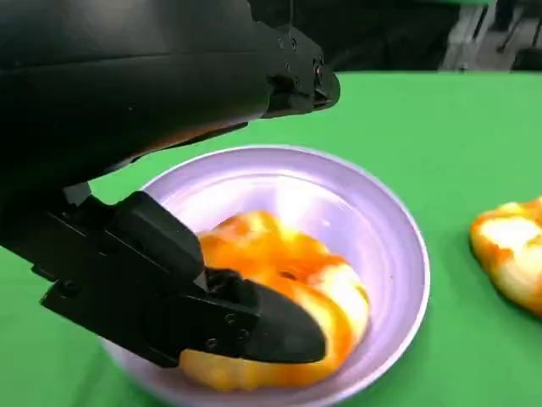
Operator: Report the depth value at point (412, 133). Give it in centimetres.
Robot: 35.0 cm
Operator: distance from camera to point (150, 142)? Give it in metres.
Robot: 0.068 m
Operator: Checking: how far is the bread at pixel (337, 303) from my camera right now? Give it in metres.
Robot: 0.159 m
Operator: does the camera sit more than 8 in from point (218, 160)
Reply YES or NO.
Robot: YES
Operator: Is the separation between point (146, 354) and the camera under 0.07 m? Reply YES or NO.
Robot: NO
